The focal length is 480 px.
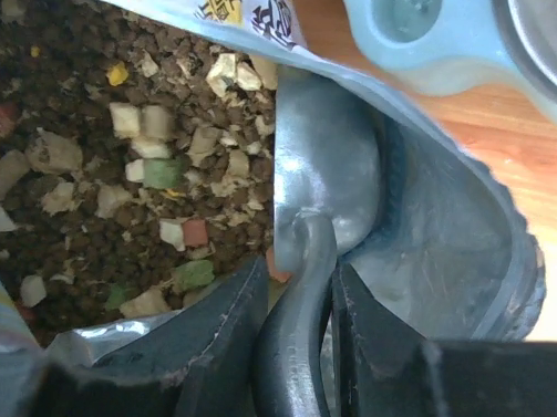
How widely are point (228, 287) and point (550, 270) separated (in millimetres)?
194

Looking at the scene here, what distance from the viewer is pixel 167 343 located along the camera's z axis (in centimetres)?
8.4

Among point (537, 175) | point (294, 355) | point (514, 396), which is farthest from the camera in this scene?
point (537, 175)

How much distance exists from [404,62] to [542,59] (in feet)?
0.19

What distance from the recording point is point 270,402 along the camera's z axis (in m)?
0.10

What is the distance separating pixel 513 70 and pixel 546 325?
143 millimetres

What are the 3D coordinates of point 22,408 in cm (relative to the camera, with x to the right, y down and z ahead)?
(-1.9, 1.5, 3.6)

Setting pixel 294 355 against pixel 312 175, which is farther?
pixel 312 175

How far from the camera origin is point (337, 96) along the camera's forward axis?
0.557 ft

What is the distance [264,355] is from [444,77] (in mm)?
167

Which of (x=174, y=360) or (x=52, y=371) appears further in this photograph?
(x=174, y=360)

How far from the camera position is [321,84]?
171mm

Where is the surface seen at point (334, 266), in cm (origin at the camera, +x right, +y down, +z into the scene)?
(1.6, 1.7, 13.6)

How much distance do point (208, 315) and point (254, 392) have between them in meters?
0.02

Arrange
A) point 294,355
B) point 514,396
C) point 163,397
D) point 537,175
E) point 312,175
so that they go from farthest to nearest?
point 537,175, point 312,175, point 294,355, point 163,397, point 514,396

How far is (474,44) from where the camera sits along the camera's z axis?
18.8cm

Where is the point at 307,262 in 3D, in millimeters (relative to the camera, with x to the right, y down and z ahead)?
(8, 15, 135)

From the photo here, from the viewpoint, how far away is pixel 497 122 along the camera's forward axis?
237 millimetres

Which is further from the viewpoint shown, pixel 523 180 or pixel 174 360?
pixel 523 180

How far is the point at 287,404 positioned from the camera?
9.6 centimetres

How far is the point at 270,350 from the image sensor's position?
107 mm

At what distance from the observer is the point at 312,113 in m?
0.16
